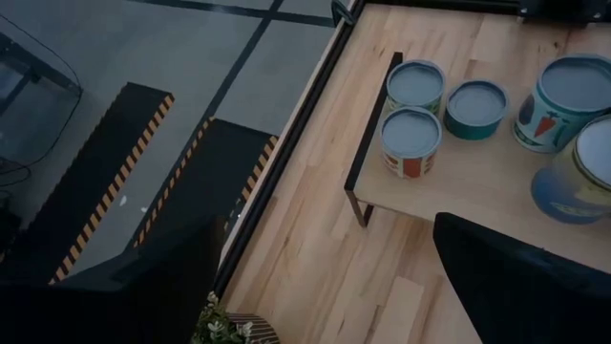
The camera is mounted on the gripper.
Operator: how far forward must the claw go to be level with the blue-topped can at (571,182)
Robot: Around 14.5 centimetres
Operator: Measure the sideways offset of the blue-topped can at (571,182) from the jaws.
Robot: Right by 21.3 centimetres
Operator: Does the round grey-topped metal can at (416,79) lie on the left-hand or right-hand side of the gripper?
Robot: Right
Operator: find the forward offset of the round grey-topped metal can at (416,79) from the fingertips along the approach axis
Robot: Around 28.3 centimetres
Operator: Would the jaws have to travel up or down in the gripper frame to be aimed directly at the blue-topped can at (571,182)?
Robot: Down
